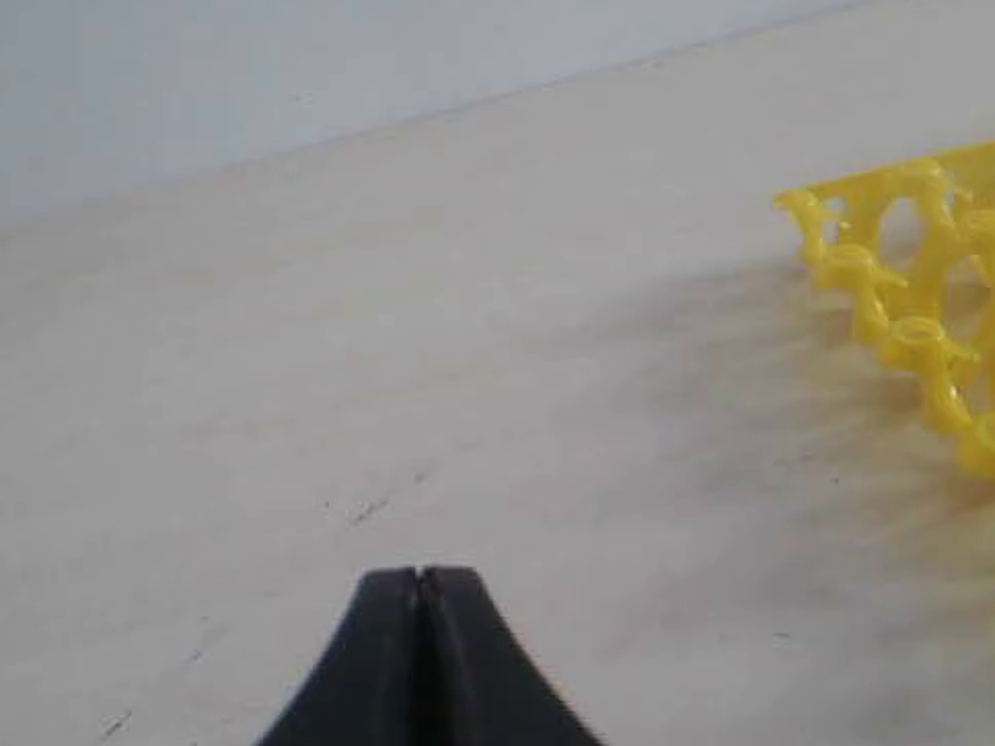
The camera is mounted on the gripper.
**Question:** does the yellow tray at pixel column 967, row 358 fall within 20 cm of gripper tips
Write 1 for yes and 0 for no.
**Answer:** 0

